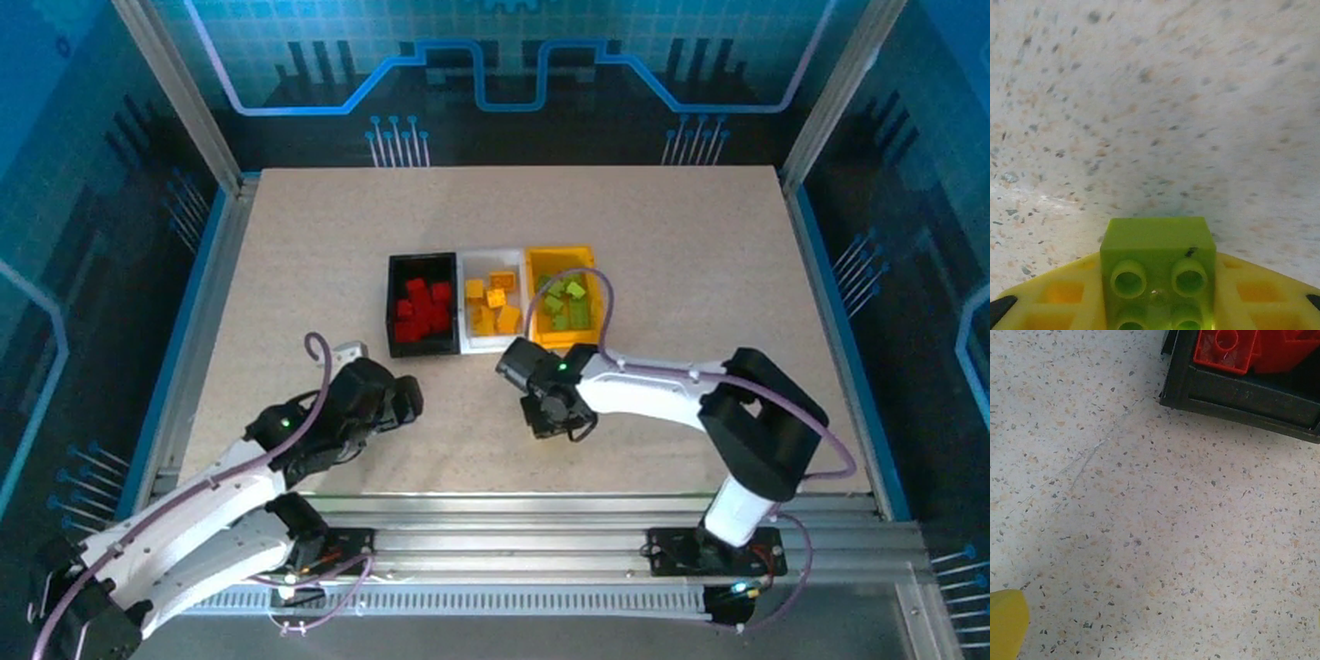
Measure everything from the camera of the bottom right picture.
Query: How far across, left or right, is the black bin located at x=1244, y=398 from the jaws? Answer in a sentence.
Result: The lateral move that lines the hand up with the black bin located at x=1244, y=398 is 4.4 cm to the right.
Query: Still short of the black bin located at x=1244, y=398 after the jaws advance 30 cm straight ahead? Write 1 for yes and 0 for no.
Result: 0
